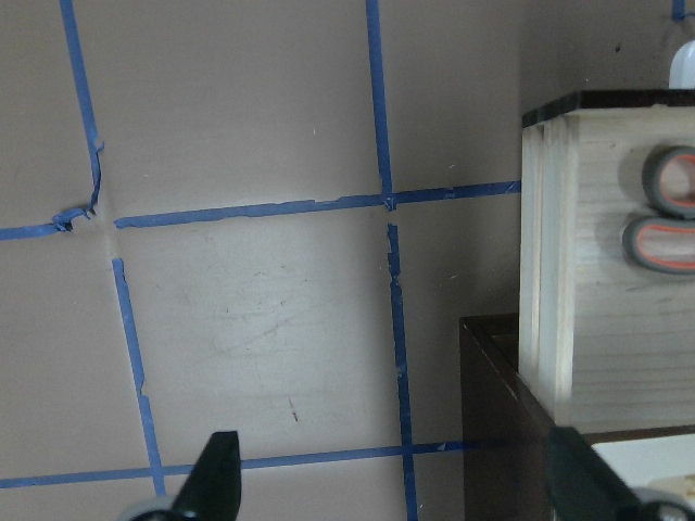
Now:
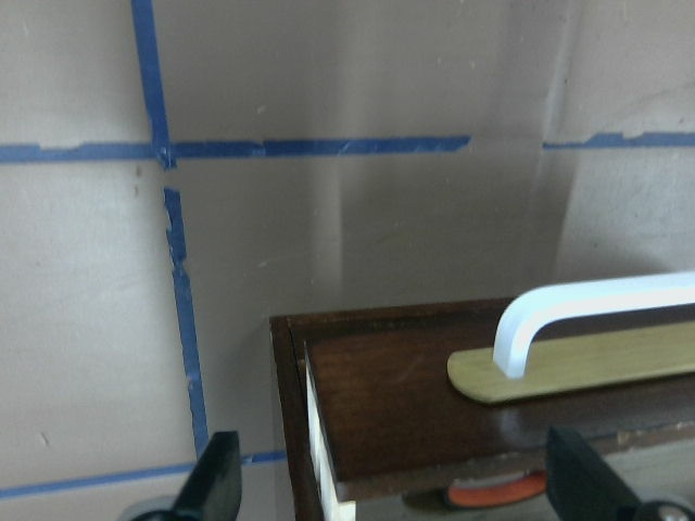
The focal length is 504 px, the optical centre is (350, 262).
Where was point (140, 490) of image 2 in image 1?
[358, 469]
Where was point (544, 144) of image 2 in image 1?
hidden
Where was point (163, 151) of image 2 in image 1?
[388, 199]
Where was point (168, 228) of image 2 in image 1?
[389, 252]
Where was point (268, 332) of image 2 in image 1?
[458, 331]
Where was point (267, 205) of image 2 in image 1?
[456, 233]
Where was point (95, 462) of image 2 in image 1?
[327, 441]
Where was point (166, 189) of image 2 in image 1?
[389, 224]
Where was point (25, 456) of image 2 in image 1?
[281, 431]
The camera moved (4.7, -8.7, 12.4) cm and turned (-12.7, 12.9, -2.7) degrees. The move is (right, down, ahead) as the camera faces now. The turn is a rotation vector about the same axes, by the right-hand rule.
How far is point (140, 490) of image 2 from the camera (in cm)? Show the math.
Same point in image 1: (358, 469)
Lens distortion: small
Without the rotation = (358, 469) rotated by (12.7, -12.9, 2.7) degrees = (239, 348)
Disparity in y = 348 − 490 = -142 px
Pixels from centre = 348 − 262 = 86 px
Depth = (focal length × move down − pixels from centre × move ahead) ÷ disparity = (504 × (-8.7) − 86 × 12.4) ÷ (-142) = (-4384.8 − 1066.4) ÷ (-142) = -5451.2 ÷ (-142) = 38.4 cm
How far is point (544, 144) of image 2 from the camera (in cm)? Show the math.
Same point in image 1: hidden, so can't triangulate
Depth ≈ 33.1 cm
